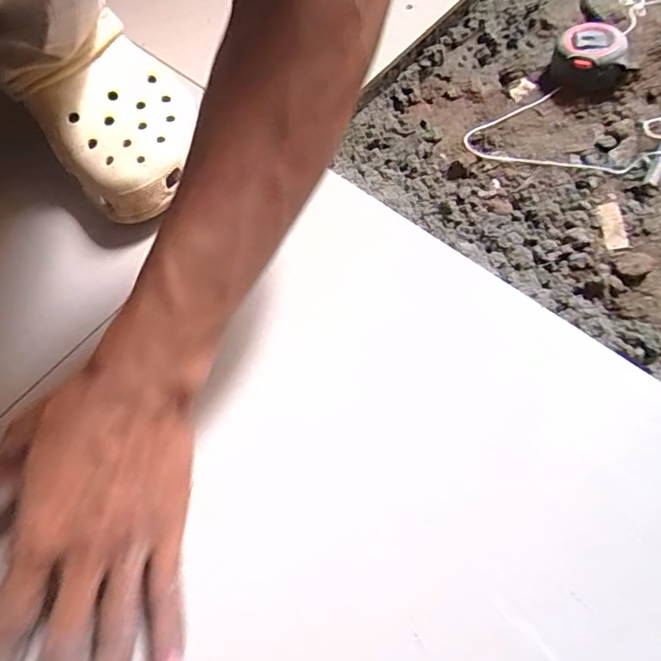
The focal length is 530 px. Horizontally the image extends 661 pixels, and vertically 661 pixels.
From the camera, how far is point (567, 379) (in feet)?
1.273

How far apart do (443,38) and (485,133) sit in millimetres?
108

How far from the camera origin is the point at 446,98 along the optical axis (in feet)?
1.578

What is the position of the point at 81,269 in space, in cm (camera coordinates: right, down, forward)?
(-18.0, -4.4, 38.1)

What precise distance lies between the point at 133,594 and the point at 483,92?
488mm

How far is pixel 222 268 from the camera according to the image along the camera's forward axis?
0.257 m

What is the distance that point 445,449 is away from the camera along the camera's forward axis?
0.508 metres

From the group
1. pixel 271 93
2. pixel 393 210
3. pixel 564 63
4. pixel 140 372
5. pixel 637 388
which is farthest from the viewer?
pixel 564 63

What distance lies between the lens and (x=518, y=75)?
50.2cm

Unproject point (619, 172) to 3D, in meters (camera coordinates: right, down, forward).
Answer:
(0.242, -0.132, 0.442)

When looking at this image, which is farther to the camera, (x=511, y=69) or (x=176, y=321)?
(x=511, y=69)

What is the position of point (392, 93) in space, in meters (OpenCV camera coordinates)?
(0.056, -0.215, 0.472)

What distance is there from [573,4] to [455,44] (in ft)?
0.443

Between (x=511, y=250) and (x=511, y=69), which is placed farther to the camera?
(x=511, y=69)

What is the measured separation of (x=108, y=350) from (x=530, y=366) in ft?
0.972

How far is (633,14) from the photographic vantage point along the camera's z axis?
0.516 metres

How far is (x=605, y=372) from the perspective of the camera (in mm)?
358

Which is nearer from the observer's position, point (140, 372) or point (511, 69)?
point (140, 372)

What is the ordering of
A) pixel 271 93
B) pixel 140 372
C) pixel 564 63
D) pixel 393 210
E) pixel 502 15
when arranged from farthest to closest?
pixel 502 15 → pixel 564 63 → pixel 393 210 → pixel 140 372 → pixel 271 93

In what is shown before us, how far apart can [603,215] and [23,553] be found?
0.446 m

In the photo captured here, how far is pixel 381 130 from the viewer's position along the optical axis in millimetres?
457

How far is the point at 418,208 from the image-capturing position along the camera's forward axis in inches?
16.42
